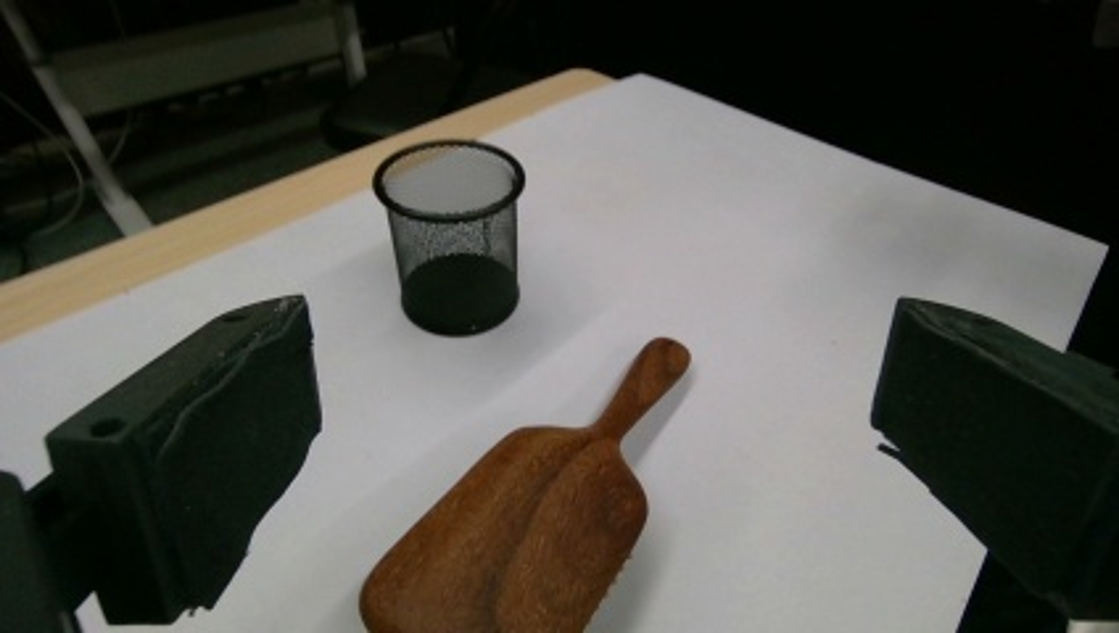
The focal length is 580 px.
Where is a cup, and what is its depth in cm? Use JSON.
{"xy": [449, 238], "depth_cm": 32.7}
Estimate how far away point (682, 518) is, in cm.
29.9
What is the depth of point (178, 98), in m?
1.83
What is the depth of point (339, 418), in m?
0.33
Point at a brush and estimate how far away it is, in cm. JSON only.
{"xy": [529, 528], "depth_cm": 24.3}
